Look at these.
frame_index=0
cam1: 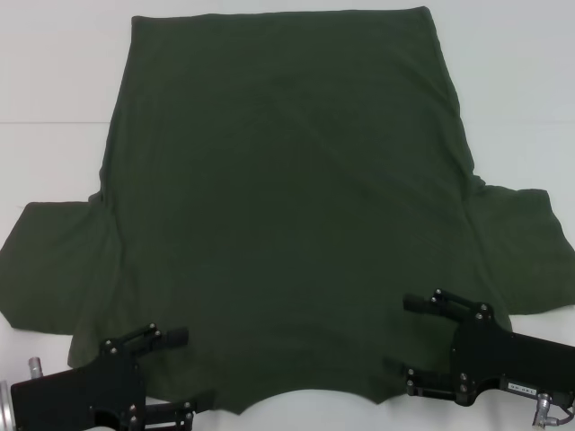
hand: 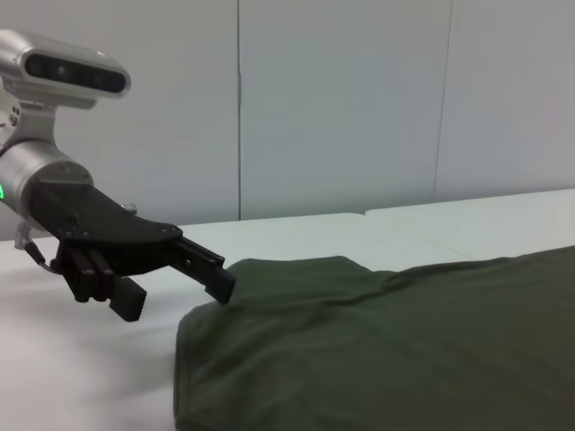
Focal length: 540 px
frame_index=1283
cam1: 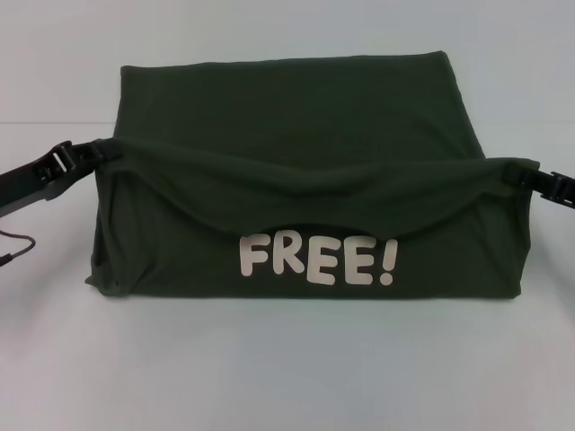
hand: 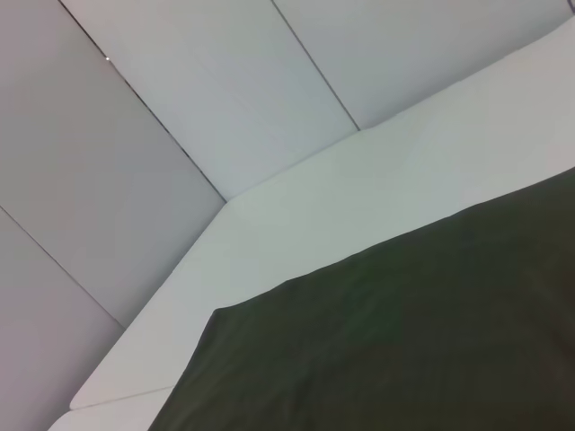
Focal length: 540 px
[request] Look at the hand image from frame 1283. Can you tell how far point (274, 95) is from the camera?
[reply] 1.053 metres.
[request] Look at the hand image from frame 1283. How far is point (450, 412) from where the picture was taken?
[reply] 0.359 metres.
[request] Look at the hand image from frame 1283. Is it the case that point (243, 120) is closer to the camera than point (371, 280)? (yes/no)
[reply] No.
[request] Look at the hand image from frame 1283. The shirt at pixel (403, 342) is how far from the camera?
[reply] 0.449 metres.
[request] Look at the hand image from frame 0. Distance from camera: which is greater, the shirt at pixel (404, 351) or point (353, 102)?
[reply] Point (353, 102).
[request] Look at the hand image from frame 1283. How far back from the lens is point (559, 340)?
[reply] 0.350 metres.
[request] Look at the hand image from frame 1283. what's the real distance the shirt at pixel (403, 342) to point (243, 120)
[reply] 0.752 metres.
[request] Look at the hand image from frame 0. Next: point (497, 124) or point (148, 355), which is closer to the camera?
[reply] Point (148, 355).
